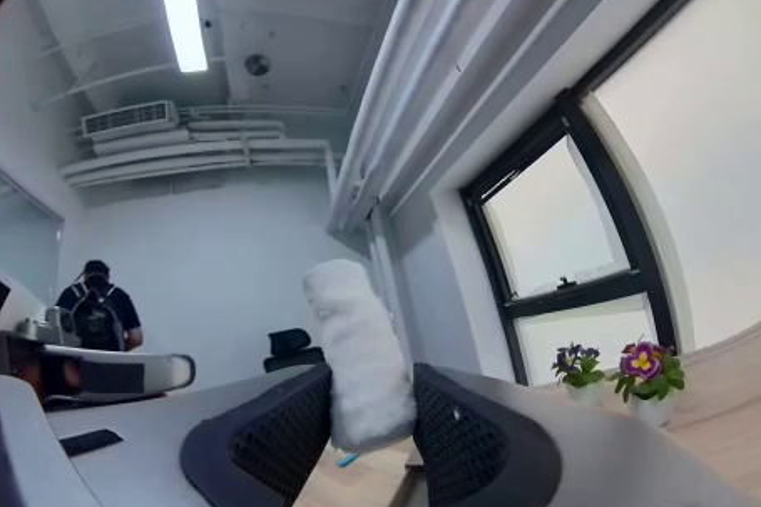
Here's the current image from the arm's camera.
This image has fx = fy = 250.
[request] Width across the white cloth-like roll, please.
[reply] 31 millimetres
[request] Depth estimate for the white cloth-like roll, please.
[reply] 93 millimetres
